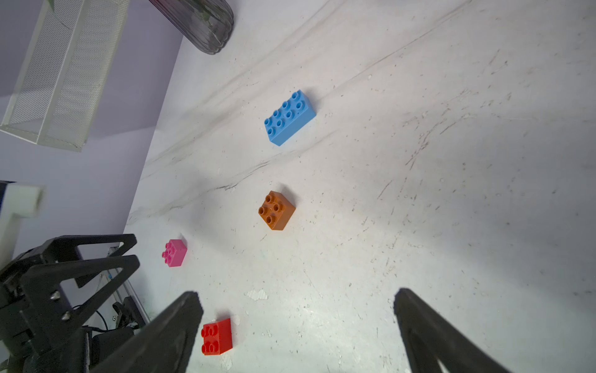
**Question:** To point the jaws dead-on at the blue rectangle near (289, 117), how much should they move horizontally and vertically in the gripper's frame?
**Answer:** left by 7 mm and up by 40 mm

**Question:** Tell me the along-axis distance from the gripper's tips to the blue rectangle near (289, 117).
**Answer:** around 196 mm

